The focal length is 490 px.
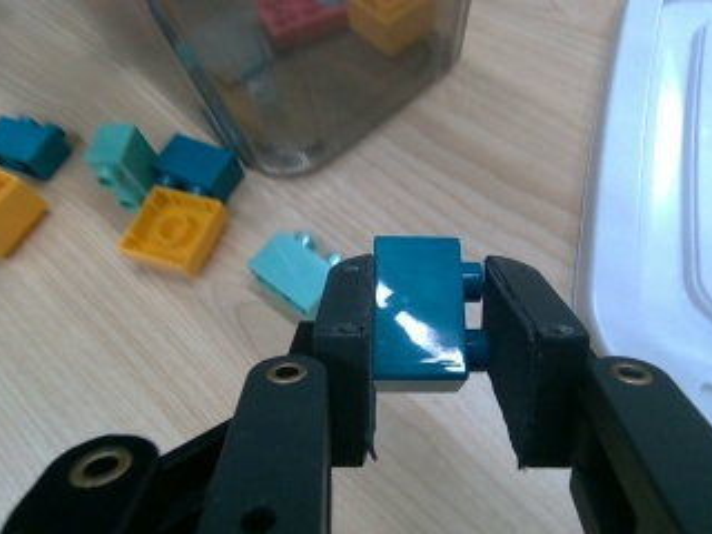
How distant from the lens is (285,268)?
179mm

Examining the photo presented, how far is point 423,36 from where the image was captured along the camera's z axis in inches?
7.62

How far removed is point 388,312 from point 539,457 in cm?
3.7

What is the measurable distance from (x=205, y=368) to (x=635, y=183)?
0.587 ft

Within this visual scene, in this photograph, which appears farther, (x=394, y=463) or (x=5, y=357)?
(x=5, y=357)

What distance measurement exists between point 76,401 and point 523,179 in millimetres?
194

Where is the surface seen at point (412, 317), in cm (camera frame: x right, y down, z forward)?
(1.1, 1.0, 9.5)

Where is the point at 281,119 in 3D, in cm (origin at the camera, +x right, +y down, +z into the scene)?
(-2.6, -5.3, 17.6)

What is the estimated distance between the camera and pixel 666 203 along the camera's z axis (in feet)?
0.588

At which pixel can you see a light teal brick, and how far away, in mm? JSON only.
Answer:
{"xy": [294, 274], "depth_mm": 177}

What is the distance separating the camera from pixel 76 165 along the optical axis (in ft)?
0.777

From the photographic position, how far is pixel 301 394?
0.219ft

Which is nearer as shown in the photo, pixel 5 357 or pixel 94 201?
pixel 5 357

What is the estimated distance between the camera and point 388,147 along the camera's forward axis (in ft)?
0.716

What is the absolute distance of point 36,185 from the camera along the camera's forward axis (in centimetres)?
23.4

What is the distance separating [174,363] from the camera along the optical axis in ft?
0.604

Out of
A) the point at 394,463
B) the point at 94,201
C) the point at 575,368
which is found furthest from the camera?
the point at 94,201

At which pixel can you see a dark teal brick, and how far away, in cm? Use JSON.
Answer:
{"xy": [421, 312], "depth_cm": 9.5}

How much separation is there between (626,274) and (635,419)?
12.5 cm

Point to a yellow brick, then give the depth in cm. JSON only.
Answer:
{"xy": [176, 228], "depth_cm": 20.3}
